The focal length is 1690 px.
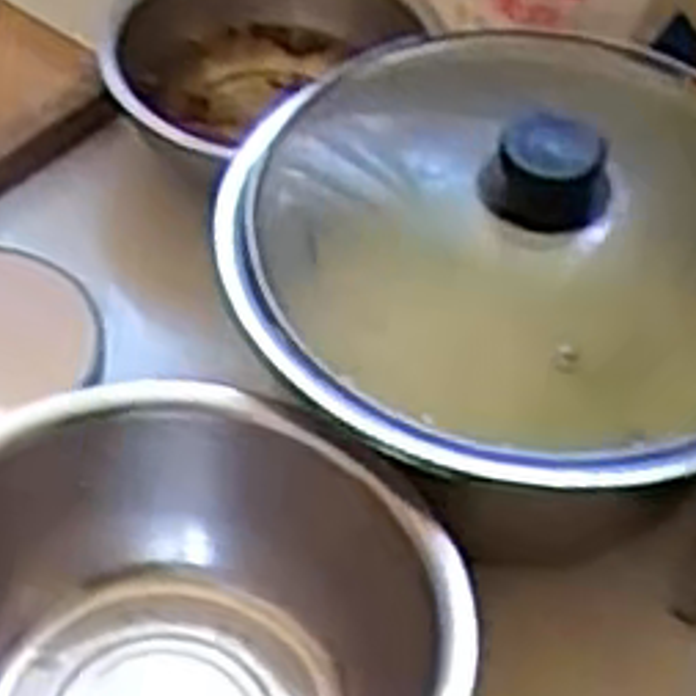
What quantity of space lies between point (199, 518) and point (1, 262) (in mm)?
156

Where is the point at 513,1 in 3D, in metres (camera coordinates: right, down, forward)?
(0.087, -0.183, 0.913)

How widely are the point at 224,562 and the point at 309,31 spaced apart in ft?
1.188

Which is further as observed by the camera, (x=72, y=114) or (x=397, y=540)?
(x=72, y=114)

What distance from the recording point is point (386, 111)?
0.796 meters

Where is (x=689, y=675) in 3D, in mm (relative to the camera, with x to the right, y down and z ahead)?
(147, 142, 739)

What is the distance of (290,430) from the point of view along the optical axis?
0.663 meters

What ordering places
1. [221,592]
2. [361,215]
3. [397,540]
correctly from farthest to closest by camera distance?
[361,215] > [221,592] > [397,540]

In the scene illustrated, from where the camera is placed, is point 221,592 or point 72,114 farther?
point 72,114

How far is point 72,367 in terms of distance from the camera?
0.711 metres

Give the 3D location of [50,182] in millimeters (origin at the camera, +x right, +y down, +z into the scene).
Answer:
(-152, -84, 857)

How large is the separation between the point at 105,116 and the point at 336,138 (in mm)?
127

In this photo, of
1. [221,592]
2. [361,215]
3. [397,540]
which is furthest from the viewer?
[361,215]

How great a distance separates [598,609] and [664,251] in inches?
6.27

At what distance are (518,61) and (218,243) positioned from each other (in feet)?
0.579

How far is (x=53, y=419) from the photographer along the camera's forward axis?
2.189 ft

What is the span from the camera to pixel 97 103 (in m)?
0.850

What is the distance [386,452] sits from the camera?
2.117 feet

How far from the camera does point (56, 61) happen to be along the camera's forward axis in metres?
0.876

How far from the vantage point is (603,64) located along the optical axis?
0.781 meters

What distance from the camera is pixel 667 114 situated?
0.760 m

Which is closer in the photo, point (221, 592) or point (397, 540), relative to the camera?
point (397, 540)

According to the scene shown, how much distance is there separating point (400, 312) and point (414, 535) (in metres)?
0.160
